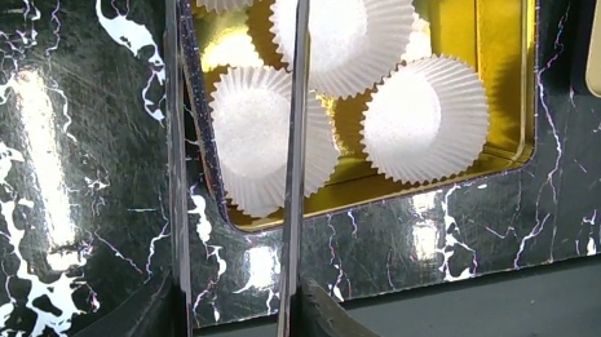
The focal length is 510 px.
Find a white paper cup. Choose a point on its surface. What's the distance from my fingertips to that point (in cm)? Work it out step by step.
Where the fingertips would meet: at (238, 284), depth ~ 14.9 cm
White paper cup: at (425, 116), depth ~ 26.6 cm
Ahead = object depth - fingertip depth = 26.6 - 14.9 = 11.7 cm
Right of the fingertips ~ 9.8 cm
Down from the fingertips ~ -7.4 cm
Distance = sqrt(ahead**2 + right**2 + down**2) = sqrt(11.7**2 + 9.8**2 + (-7.4)**2) = 17.0 cm
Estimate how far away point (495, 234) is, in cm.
34.0
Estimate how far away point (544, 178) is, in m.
0.335
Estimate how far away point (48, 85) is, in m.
0.258
